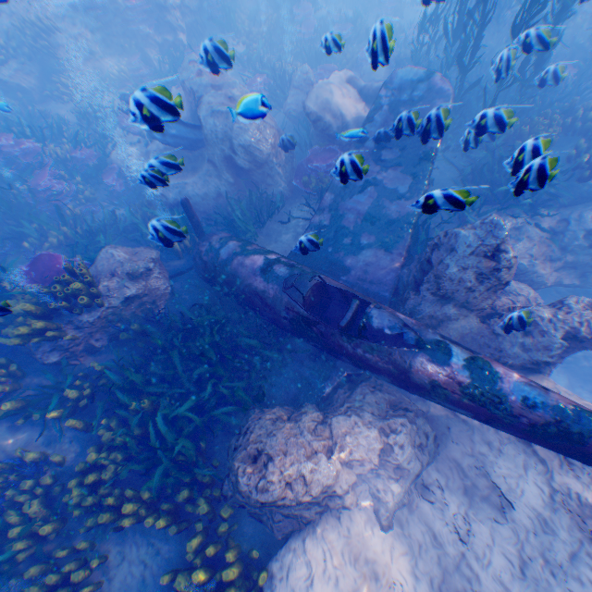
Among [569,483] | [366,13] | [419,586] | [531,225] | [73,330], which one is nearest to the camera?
[419,586]

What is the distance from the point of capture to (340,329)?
500 centimetres

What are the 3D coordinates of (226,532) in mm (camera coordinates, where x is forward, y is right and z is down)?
(4641, -1095, 3705)

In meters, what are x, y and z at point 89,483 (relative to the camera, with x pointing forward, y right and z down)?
(4.94, -3.45, 3.12)

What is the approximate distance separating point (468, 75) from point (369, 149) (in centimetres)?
650

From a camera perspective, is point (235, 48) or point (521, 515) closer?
point (521, 515)

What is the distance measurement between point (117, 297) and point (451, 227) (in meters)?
8.37

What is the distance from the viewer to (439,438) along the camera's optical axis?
191 inches

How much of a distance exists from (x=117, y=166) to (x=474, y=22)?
11.9 metres

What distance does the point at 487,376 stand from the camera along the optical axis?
3.84 m

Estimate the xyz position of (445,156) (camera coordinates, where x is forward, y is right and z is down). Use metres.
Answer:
(9.33, 4.71, -4.39)

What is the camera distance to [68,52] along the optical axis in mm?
12070

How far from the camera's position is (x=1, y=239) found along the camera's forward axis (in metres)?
8.41

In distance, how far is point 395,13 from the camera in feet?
54.7

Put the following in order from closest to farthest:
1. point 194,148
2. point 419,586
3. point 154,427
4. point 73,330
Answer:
point 419,586 → point 154,427 → point 73,330 → point 194,148

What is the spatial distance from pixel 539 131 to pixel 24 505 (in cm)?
1409

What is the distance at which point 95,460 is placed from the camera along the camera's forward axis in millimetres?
4676

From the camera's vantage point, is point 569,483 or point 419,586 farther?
point 569,483

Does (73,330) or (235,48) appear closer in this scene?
(73,330)

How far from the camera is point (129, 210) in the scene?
30.0 ft

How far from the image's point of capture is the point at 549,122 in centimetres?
818

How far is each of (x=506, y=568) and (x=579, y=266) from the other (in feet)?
25.0

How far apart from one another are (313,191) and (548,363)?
693cm
